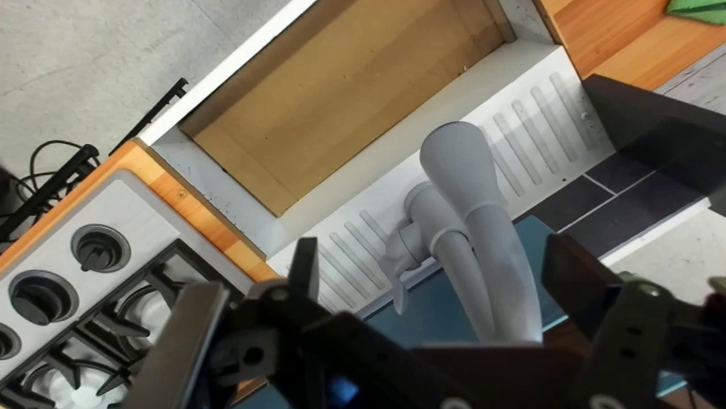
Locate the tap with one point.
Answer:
(504, 255)

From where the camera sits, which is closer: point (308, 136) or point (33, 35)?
point (308, 136)

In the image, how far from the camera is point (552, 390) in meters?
0.082

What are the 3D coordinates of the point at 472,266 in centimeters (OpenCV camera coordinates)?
(7.8, 4.3, 29.3)

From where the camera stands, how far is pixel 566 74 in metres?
0.352

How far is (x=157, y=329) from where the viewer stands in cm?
39.7

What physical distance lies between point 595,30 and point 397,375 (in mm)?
362

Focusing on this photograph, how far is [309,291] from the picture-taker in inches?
4.90

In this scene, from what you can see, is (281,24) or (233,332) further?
(281,24)

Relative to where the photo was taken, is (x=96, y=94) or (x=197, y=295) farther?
(x=96, y=94)

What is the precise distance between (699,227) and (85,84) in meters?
1.550

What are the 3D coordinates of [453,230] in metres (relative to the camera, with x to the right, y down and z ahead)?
(0.071, 0.020, 0.325)

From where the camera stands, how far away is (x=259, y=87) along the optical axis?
42.0cm

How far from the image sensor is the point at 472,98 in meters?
0.381

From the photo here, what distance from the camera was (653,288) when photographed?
0.115 m

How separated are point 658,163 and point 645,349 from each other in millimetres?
303

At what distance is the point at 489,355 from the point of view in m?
0.092
